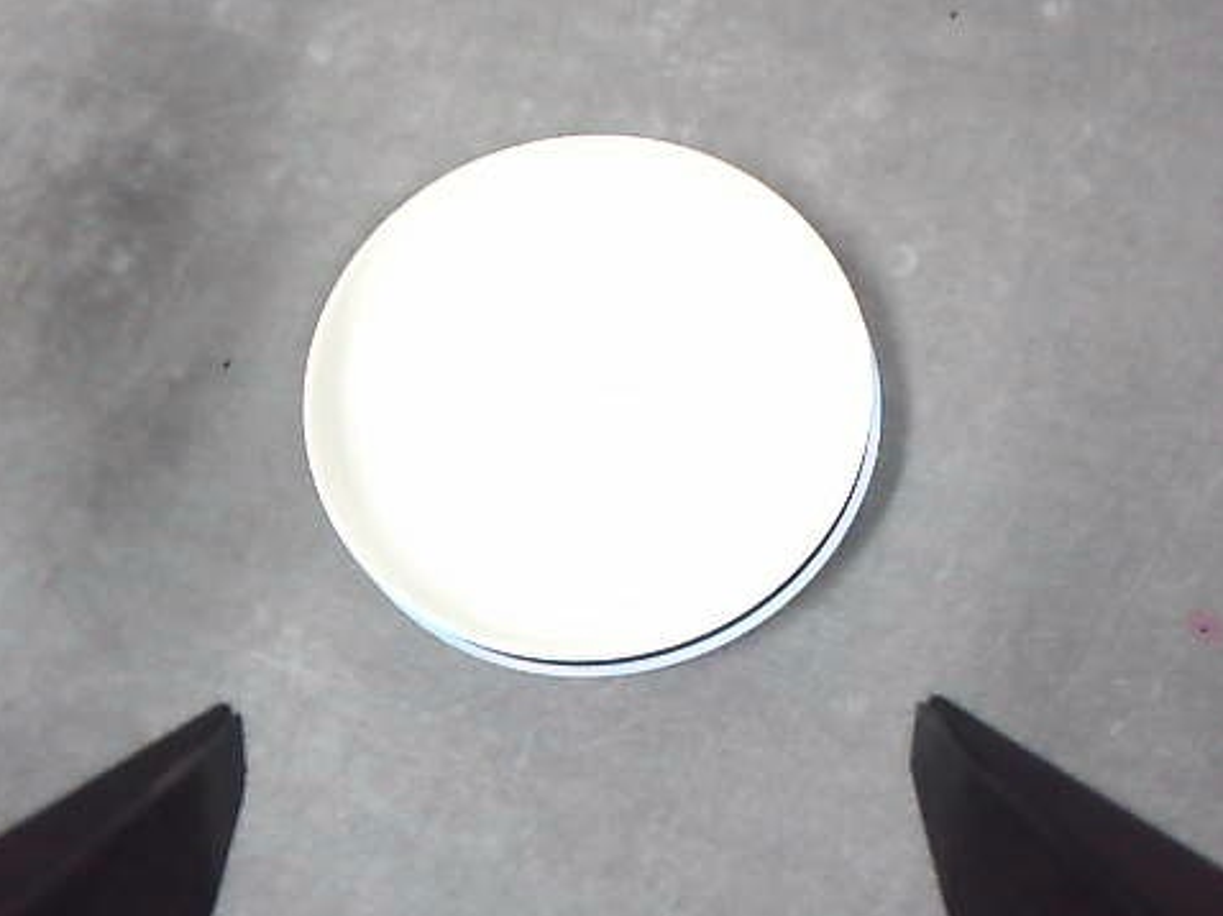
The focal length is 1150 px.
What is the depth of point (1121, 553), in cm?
38.9
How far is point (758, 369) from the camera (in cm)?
43.4
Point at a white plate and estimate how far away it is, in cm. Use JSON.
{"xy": [594, 395], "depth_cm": 44.3}
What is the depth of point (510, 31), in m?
0.535
